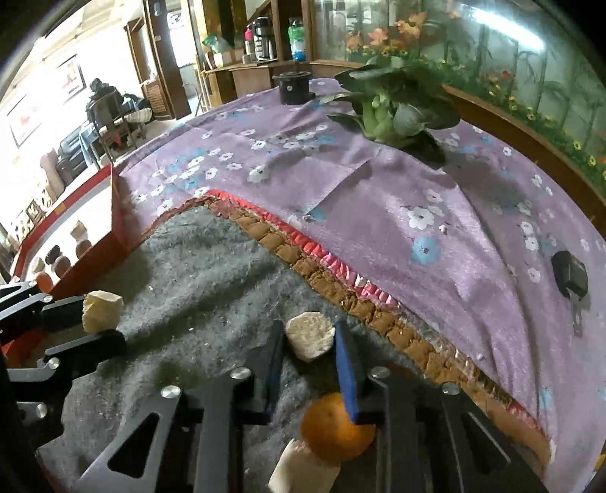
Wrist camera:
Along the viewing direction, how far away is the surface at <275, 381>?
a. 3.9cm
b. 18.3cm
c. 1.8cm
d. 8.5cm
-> d. 8.5cm
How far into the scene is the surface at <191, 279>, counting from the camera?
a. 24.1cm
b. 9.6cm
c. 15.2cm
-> c. 15.2cm
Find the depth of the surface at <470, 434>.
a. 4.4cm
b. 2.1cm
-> a. 4.4cm
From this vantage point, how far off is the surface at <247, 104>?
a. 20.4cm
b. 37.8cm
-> b. 37.8cm
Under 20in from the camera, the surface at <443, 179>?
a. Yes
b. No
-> a. Yes
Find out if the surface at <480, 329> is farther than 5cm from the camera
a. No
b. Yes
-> b. Yes
